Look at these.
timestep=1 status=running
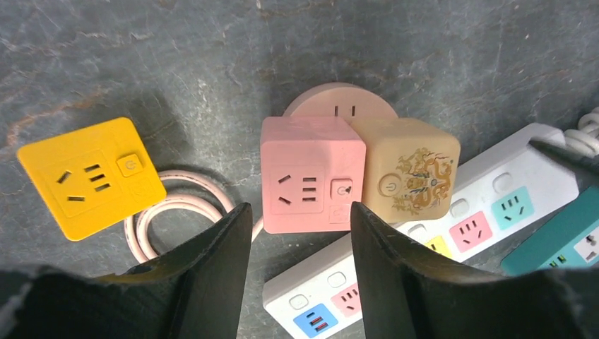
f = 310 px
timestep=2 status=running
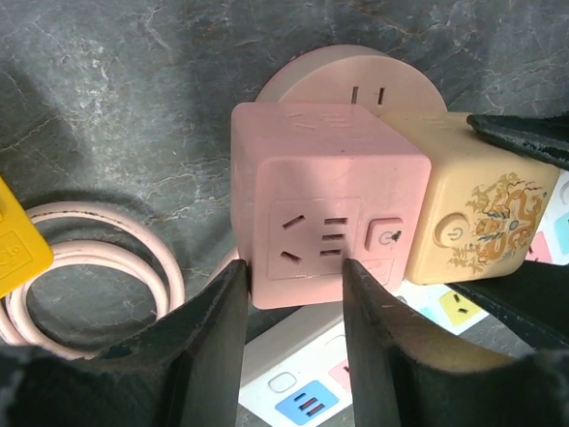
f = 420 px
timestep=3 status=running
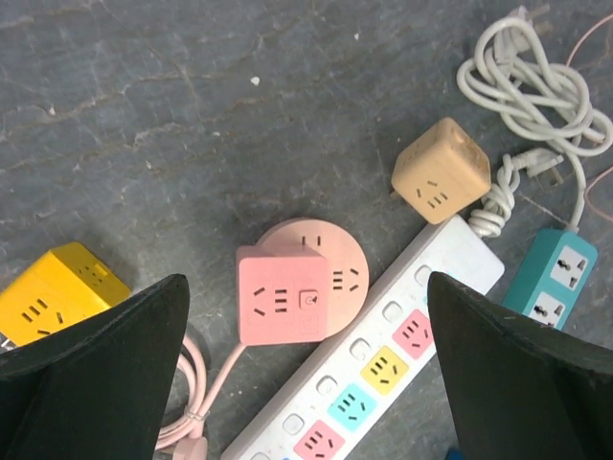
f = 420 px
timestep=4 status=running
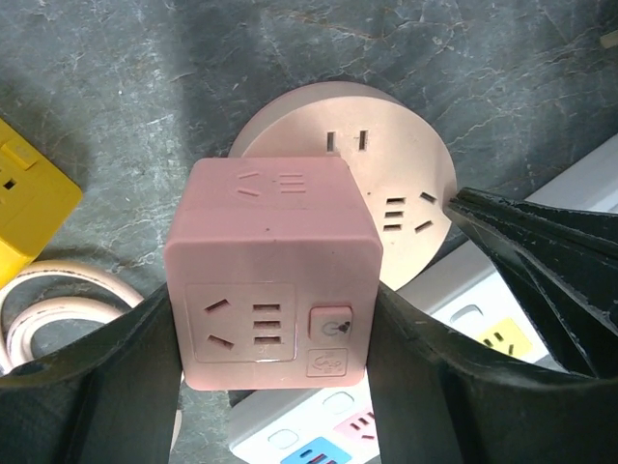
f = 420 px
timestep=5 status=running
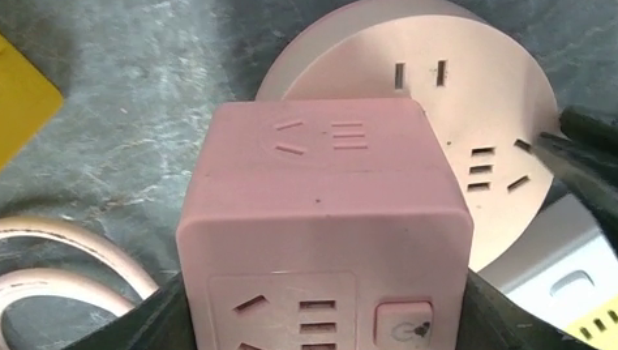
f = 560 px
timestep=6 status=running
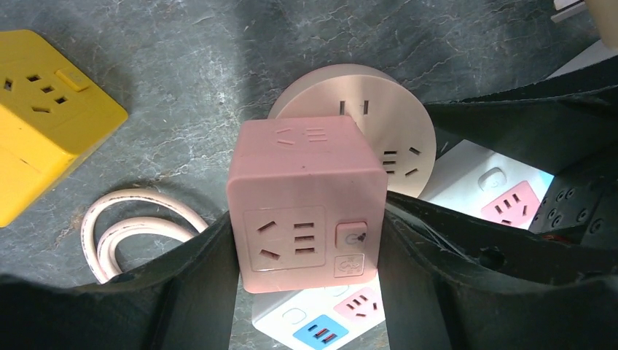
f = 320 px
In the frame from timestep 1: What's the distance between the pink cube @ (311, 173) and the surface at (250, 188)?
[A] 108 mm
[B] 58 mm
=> A
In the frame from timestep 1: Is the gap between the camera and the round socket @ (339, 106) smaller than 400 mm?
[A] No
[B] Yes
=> B
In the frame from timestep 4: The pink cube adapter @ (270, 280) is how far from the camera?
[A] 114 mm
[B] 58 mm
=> A
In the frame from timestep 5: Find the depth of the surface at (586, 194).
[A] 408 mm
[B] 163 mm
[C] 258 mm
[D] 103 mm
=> B
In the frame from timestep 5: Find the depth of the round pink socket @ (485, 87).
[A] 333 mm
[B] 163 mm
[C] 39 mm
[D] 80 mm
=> B
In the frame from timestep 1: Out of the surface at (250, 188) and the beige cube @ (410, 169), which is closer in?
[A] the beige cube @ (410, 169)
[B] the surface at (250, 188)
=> A
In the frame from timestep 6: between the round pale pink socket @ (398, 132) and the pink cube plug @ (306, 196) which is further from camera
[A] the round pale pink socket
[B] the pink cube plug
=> A
